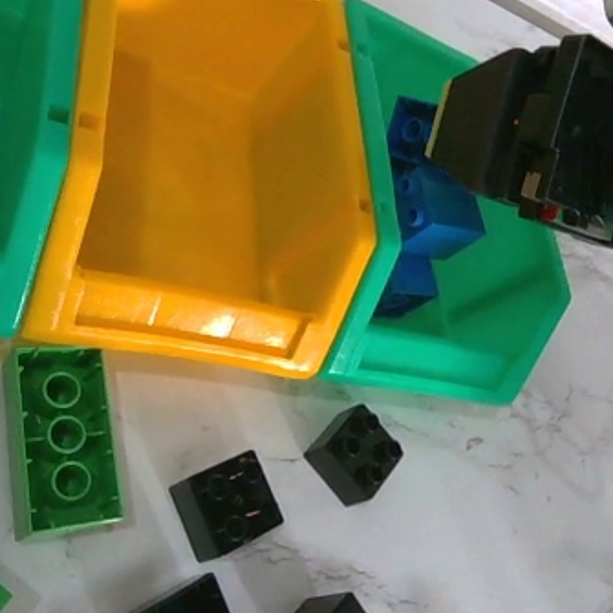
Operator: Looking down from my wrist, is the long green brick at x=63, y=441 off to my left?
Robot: yes
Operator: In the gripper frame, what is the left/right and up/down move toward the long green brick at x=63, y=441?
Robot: It's 3.8 inches to the left and 4.0 inches down in the gripper's frame.
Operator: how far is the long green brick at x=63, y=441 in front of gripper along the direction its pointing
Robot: I'd say 4.8 inches.
